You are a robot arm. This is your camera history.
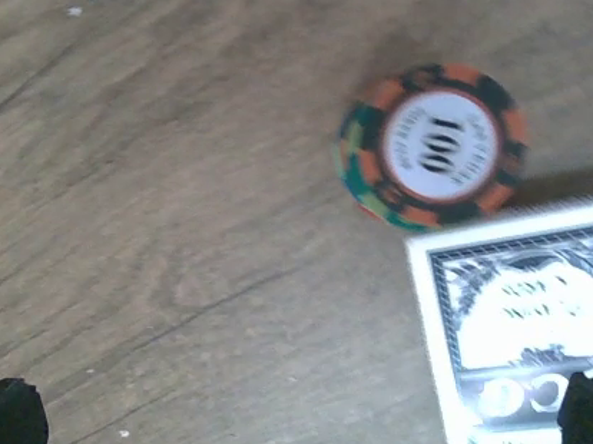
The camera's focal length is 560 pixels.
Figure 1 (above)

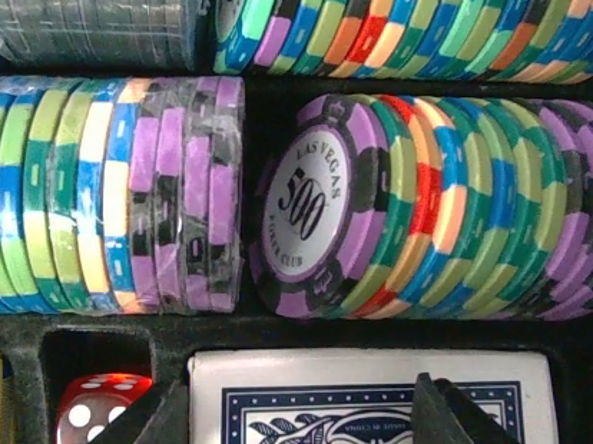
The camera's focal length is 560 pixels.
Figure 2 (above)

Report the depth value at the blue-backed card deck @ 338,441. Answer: It's about 3.6 in away.
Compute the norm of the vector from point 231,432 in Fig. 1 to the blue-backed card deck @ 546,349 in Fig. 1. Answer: It comes to 4.5 in.
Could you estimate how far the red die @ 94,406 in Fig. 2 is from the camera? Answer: It's roughly 3.9 in from the lens.
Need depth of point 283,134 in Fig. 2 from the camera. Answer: The camera is 4.1 in from point 283,134 in Fig. 2.
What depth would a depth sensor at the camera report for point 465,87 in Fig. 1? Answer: Point 465,87 in Fig. 1 sits about 5.3 in away.
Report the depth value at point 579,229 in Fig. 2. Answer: It's about 3.3 in away.
